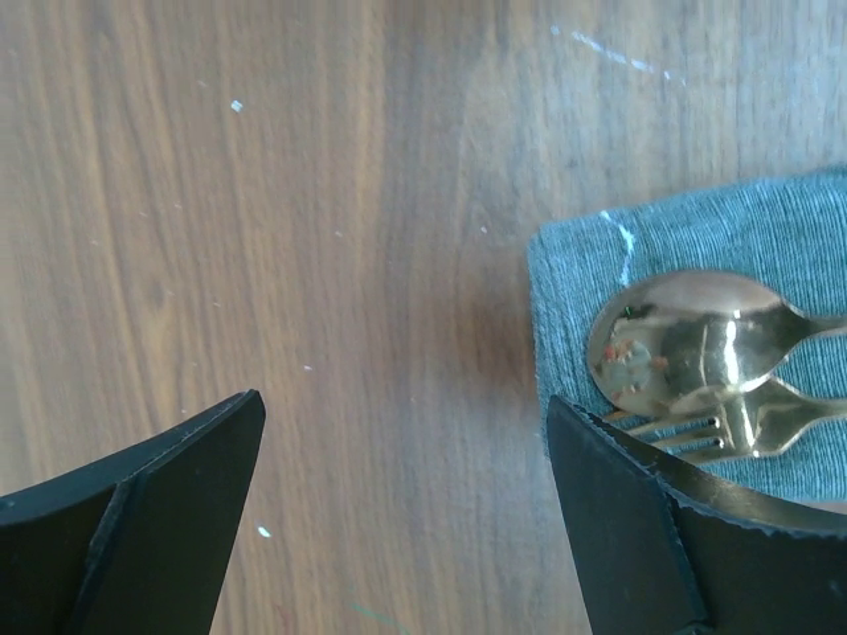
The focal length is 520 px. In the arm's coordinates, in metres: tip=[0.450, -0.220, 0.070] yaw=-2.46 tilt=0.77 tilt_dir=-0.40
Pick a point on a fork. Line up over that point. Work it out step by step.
Fork: pixel (760, 422)
Where the gripper would land: (463, 366)
Error right in the image ~ 0.092 m
Error up in the image ~ 0.000 m
Image right, in the arm's axes = (cos(yaw), sin(yaw)) = (cos(-2.46), sin(-2.46)) = (-0.777, -0.630)
Image up, in the arm's axes = (-sin(yaw), cos(yaw)) = (0.630, -0.777)
Move = error right * image right + error up * image up = 0.092 * (-0.777, -0.630) + 0.000 * (0.630, -0.777) = (-0.071, -0.058) m
Target = tip + move = (0.450, -0.220) + (-0.071, -0.058) = (0.379, -0.278) m
Length of the move = sqrt((-0.071)**2 + (-0.058)**2) = 0.092 m
Lined up before the move (within 0.02 m)? 0.092 >= 0.02, so no
